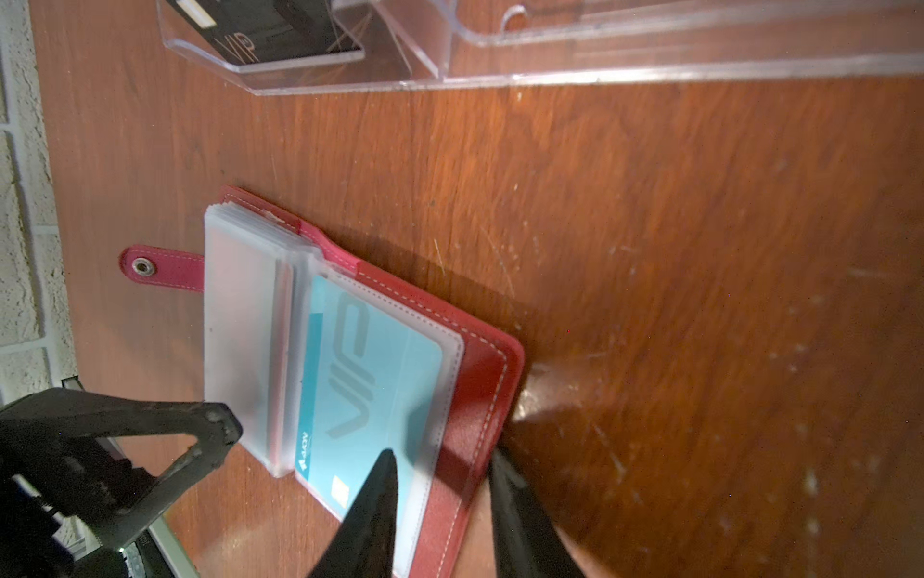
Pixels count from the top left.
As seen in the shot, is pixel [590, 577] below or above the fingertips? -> In the shot, pixel [590, 577] is below the fingertips.
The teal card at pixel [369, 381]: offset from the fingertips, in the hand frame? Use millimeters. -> It's 23 mm to the left, 12 mm up and 21 mm forward.
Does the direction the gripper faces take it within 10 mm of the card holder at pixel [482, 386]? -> no
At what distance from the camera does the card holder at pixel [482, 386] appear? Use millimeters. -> It's about 90 mm away.
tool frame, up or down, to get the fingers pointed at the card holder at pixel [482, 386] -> For pointing at the card holder at pixel [482, 386], the required vertical shift in the gripper's frame is up.
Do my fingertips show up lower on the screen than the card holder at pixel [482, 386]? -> Yes.
